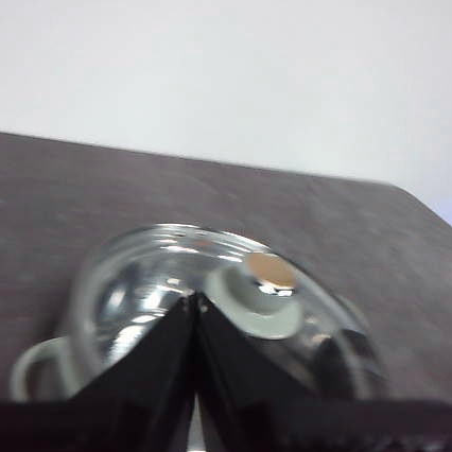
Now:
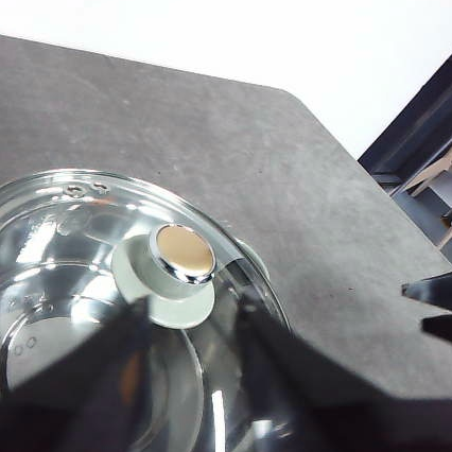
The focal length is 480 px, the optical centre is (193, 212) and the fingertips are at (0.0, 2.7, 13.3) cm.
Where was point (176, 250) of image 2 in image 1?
[262, 269]
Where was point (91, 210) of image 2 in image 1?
[193, 258]
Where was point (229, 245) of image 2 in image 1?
[320, 291]
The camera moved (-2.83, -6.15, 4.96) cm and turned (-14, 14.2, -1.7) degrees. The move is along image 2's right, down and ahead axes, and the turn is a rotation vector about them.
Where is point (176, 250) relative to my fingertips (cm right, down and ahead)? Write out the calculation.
In image 1: (262, 269)
Lens distortion: small
Corrected for the turn = (262, 269) rotated by (14, -14.2, 1.7) degrees = (142, 151)
Shift in y = 151 − 250 = -99 px
Pixels from centre = 151 − 212 = -61 px
Depth = (focal length × move down − pixels from centre × move ahead) / shift = (480 × (-6.15) − (-61) × 4.96) / (-99) = (-2952 − (-302.56)) / (-99) = -2649.44 / (-99) = 26.8 cm
Right of the camera = (x − centre x) × depth / focal length = (176 − 193) × 26.8 / 480 = -0.9 cm
Down from the camera = (y − centre y) × depth / focal length = (250 − 212) × 26.8 / 480 = 2.1 cm
From the fingertips = (right, down, depth) − fingertips = (-0.9, 2.1, 26.8) − (0.0, 2.7, 13.3) = (-0.9, -0.6, 13.5) cm
Between the fingers? no
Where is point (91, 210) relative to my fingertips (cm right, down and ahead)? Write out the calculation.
In image 1: (193, 258)
Lens distortion: small
Corrected for the turn = (193, 258) rotated by (14, -14.2, 1.7) degrees = (71, 137)
Shift in y = 137 − 210 = -73 px
Pixels from centre = 137 − 212 = -75 px
Depth = (focal length × move down − pixels from centre × move ahead) / shift = (480 × (-6.15) − (-75) × 4.96) / (-73) = (-2952 − (-372)) / (-73) = -2580 / (-73) = 35.3 cm
Right of the camera = (x − centre x) × depth / focal length = (91 − 193) × 35.3 / 480 = -7.5 cm
Down from the camera = (y − centre y) × depth / focal length = (210 − 212) × 35.3 / 480 = -0.1 cm
From the fingertips = (right, down, depth) − fingertips = (-7.5, -0.1, 35.3) − (0.0, 2.7, 13.3) = (-7.5, -2.8, 22.0) cm
Between the fingers? no
